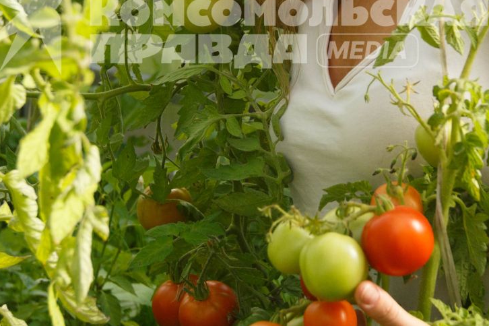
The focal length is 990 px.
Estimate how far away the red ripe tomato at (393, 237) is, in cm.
77.5
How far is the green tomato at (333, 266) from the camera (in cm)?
78.3
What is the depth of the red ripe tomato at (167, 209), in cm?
134.8
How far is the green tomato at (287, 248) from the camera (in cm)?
85.5
